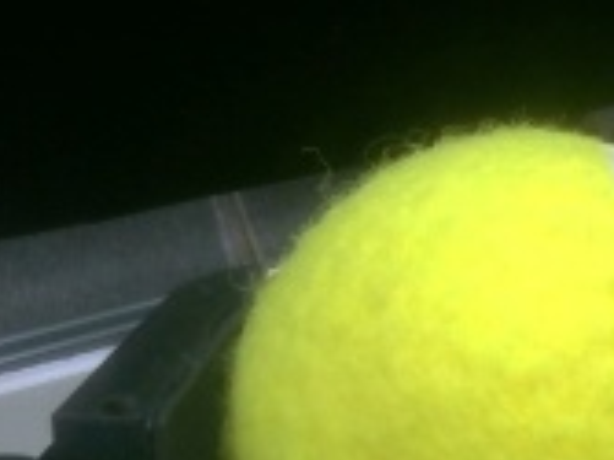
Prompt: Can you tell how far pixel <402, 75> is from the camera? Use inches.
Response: 44.9 inches

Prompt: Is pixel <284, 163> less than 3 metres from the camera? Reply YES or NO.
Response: YES

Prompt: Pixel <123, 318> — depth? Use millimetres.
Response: 1280 millimetres

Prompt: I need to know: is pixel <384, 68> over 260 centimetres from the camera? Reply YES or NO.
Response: NO

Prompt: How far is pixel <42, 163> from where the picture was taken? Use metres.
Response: 1.100 metres

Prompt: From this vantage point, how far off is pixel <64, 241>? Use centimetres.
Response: 144.5 centimetres

